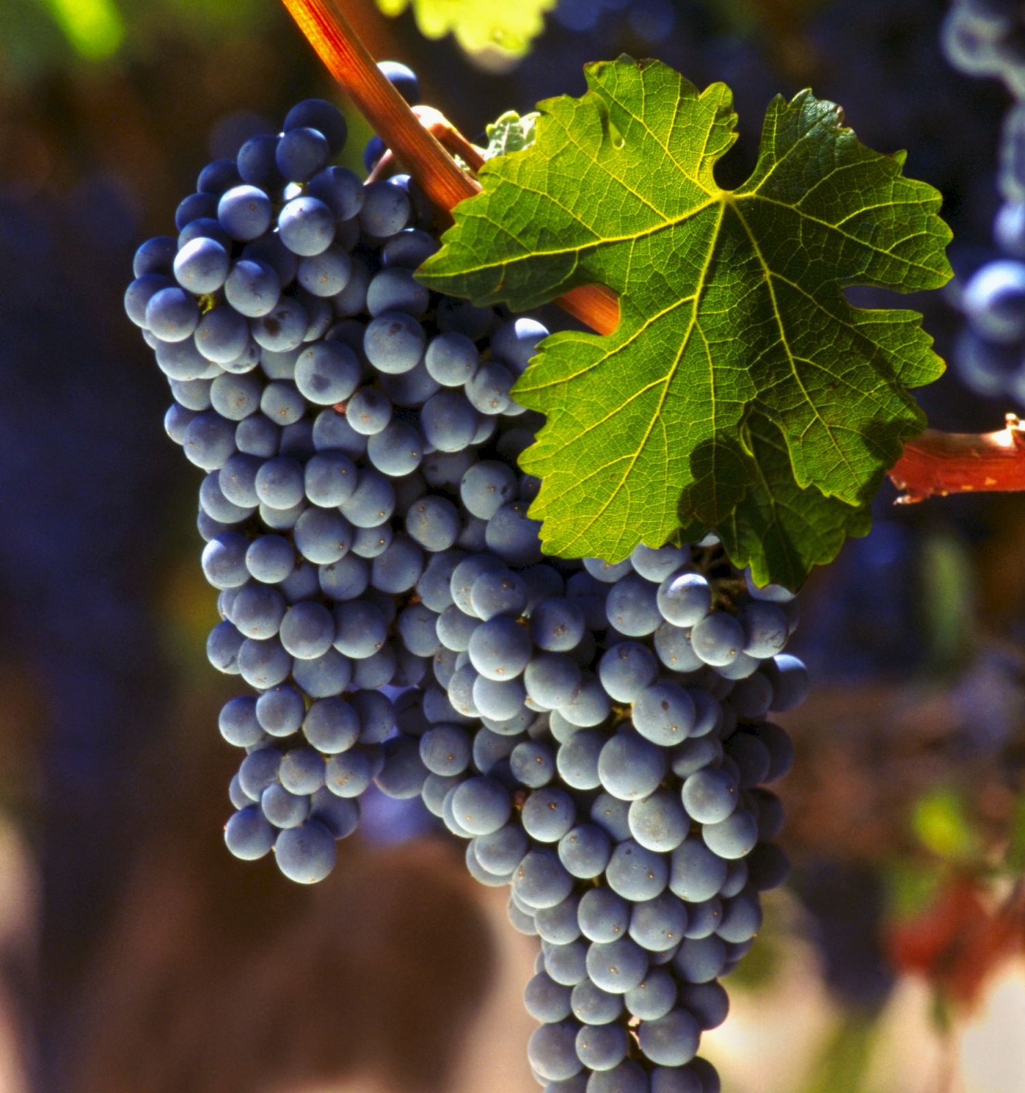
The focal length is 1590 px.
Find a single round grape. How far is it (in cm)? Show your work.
Pixel: (631, 766)
Opposite edges: (600, 755), (661, 779)
Size in pixels = √((661 - 600)² + (779 - 755)²) = 66 px
True size ≈ 1.3 cm
Depth = focal length × true size / size in pixels = 1590 × 1.3 / 66 = 31.3 cm
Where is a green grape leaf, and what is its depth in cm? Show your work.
Pixel: (706, 315)
Opposite edges: (588, 65), (833, 555)
Size in pixels = √((833 - 588)² + (555 - 65)²) = 548 px
True size ≈ 10.2 cm
Depth = focal length × true size / size in pixels = 1590 × 10.2 / 548 = 29.6 cm
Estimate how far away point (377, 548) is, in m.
0.322
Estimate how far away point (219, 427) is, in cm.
32.0
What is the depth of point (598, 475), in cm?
30.0
